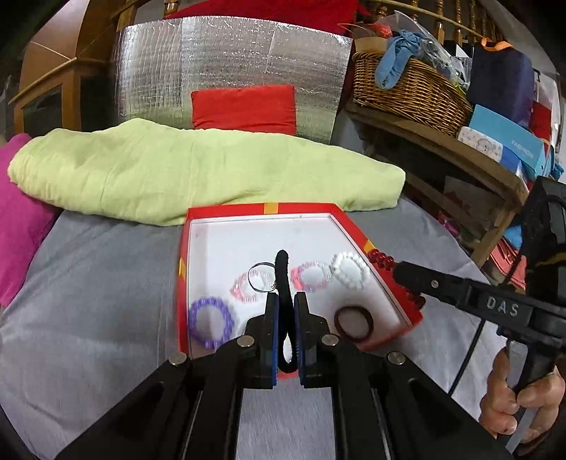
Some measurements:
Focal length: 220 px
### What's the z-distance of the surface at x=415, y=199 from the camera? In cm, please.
Approximately 87.2 centimeters.

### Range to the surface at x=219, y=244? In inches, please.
I'd estimate 12.1 inches.

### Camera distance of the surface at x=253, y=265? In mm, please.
Depth: 284 millimeters.

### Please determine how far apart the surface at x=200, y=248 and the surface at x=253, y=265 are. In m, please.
About 0.084 meters apart.

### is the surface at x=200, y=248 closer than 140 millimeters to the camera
no

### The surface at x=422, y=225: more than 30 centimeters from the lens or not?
yes

